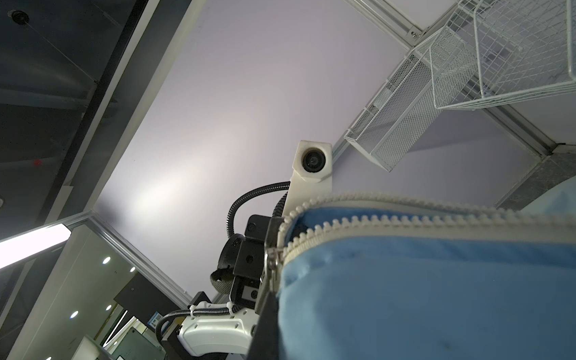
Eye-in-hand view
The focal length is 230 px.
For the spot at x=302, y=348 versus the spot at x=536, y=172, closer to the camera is the spot at x=302, y=348.
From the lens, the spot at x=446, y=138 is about 62.0 cm away.
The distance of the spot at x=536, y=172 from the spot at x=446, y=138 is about 19.2 cm.
